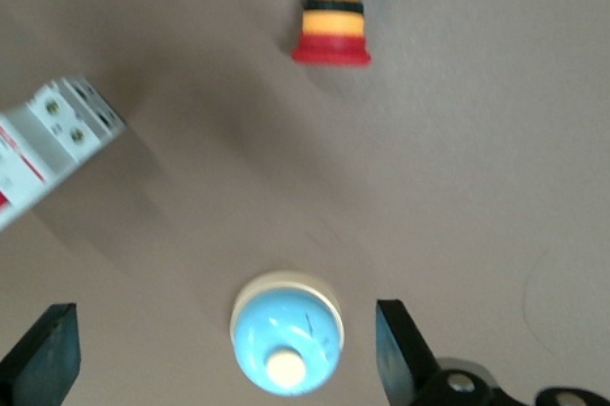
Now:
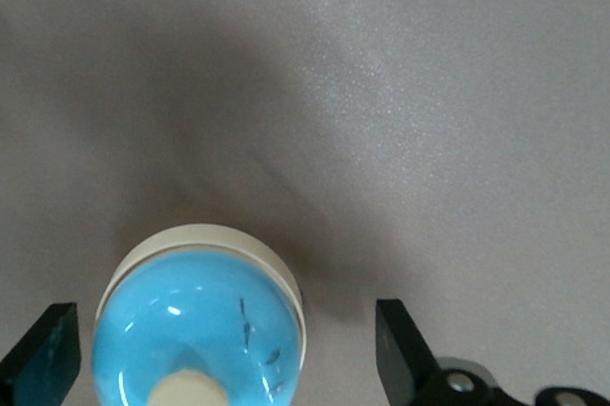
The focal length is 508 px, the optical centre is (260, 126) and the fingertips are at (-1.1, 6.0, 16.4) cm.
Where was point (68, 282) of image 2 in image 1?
[214, 308]
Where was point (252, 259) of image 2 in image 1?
[311, 292]
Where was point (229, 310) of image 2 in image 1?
[301, 319]
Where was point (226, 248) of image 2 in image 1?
[296, 287]
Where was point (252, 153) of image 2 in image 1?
[306, 232]
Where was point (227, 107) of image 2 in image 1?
[291, 209]
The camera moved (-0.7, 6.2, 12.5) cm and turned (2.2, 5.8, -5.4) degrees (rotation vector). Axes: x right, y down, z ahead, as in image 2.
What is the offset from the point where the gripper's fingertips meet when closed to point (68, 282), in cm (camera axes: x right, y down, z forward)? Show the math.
Match in image 1: (214, 308)
Lens distortion: small
Without the rotation = (214, 308) rotated by (-2.2, -5.8, 5.4) degrees = (142, 326)
Disparity in x = 142 - 68 = 74 px
Pixels from centre = 142 - 260 = -118 px
Depth = (focal length * move right - pixels from centre * move ahead) / disparity = (508 * (-0.7) - (-118) * 12.5) / 74 = (-355.6 - (-1475)) / 74 = 1119.4 / 74 = 15.1 cm
Right of the camera = (x - centre x) * depth / focal length = (68 - 260) * 15.1 / 508 = -5.7 cm
Down from the camera = (y - centre y) * depth / focal length = (282 - 126) * 15.1 / 508 = 4.6 cm
Offset = (right, down, depth) - fingertips = (-5.7, 4.6, 15.1) - (-1.1, 6.0, 16.4) = (-4.6, -1.4, -1.3) cm
Would the fingertips close on that exact spot? maybe
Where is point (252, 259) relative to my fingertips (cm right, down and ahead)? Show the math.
Match in image 1: (311, 292)
Lens distortion: small
Without the rotation = (311, 292) rotated by (-2.2, -5.8, 5.4) degrees = (243, 315)
Disparity in y = 315 - 259 = 56 px
Pixels from centre = 315 - 126 = 189 px
Depth = (focal length * move down - pixels from centre * move ahead) / disparity = (508 * 6.2 - 189 * 12.5) / 56 = (3149.6 - 2362.5) / 56 = 787.1 / 56 = 14.1 cm
Right of the camera = (x - centre x) * depth / focal length = (252 - 260) * 14.1 / 508 = -0.2 cm
Down from the camera = (y - centre y) * depth / focal length = (259 - 126) * 14.1 / 508 = 3.7 cm
Offset = (right, down, depth) - fingertips = (-0.2, 3.7, 14.1) - (-1.1, 6.0, 16.4) = (0.9, -2.3, -2.3) cm
Would the fingertips close on that exact spot? no
